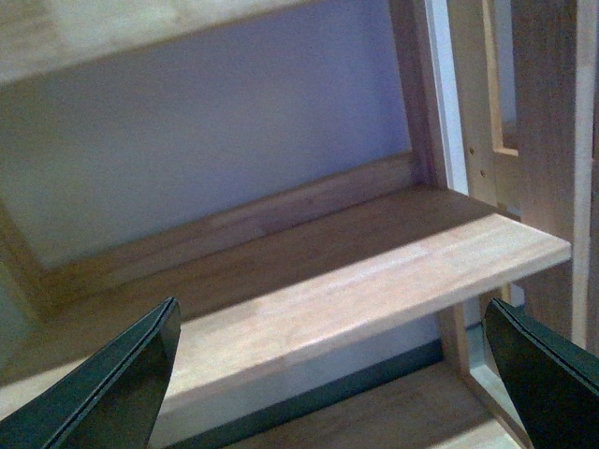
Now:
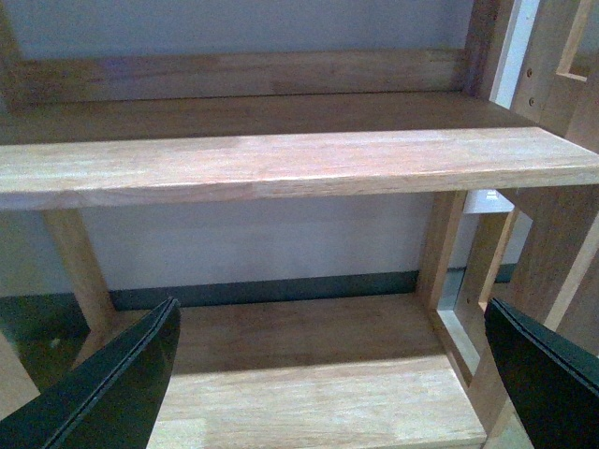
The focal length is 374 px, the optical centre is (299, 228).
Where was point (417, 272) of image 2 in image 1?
[439, 340]
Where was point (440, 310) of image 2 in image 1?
[473, 368]
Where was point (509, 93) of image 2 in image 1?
[462, 173]
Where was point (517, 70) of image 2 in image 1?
[461, 150]
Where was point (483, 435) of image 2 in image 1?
out of view
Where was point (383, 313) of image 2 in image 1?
[422, 391]
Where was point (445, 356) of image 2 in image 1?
[496, 421]
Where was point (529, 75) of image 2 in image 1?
[472, 153]
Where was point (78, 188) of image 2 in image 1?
hidden
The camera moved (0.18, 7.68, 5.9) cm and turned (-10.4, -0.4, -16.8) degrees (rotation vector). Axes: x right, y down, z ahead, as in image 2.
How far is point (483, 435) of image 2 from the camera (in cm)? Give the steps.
Match in image 1: out of view, so can't triangulate
Estimated depth ≈ 50.4 cm
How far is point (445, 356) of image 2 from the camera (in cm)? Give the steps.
Match in image 1: (496, 421)
Lens distortion: small
Without the rotation = (496, 421) rotated by (10.4, 0.4, 16.8) degrees = (433, 387)
Parallax in y = 387 − 356 = 31 px
Pixels from centre = 387 − 228 = 159 px
Depth = (focal length × move down − pixels from centre × move ahead) / parallax = (374 × 7.68 − 159 × 5.9) / 31 = (2872.32 − 938.1) / 31 = 1934.22 / 31 = 62.4 cm
